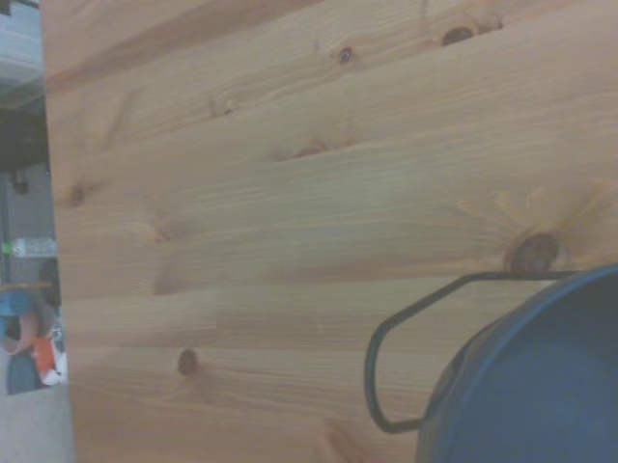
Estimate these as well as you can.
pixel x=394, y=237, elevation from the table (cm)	0.0
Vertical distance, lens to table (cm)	34.2
